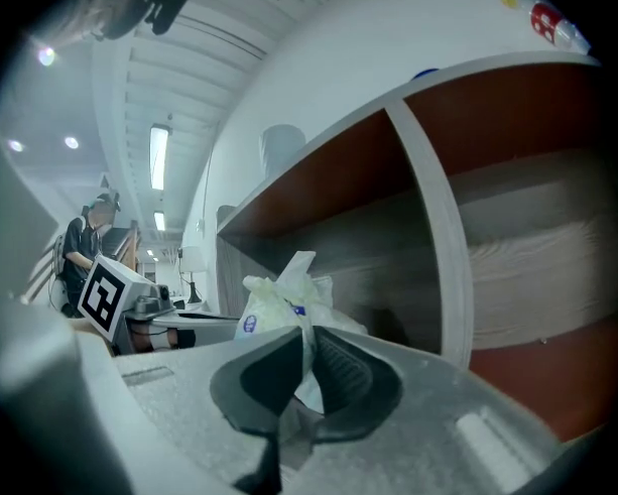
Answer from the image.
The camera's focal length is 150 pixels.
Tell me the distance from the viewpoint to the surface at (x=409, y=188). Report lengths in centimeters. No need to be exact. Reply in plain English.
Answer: Roughly 16 cm.
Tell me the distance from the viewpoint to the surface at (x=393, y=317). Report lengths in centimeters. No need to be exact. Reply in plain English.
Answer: Roughly 17 cm.
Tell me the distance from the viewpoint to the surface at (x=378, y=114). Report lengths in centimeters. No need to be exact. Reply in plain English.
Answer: Roughly 7 cm.
